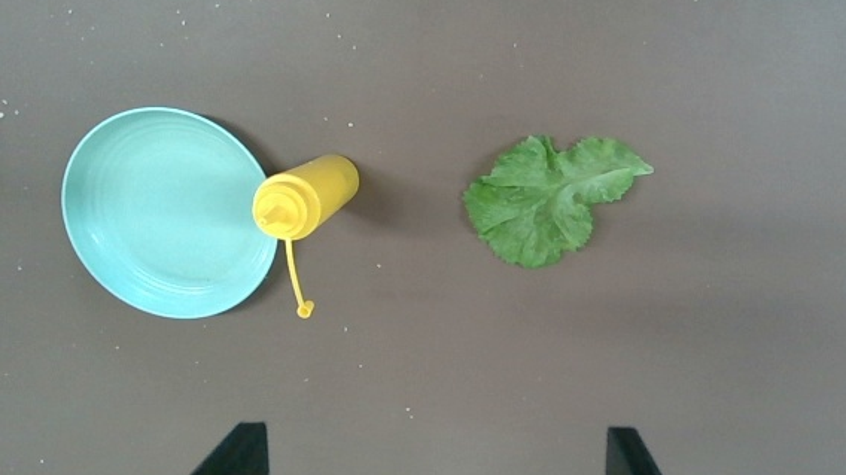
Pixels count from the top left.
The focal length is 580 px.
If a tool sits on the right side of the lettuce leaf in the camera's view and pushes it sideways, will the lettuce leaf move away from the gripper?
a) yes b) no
b)
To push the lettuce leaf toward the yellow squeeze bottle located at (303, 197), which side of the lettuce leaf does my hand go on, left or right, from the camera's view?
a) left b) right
b)
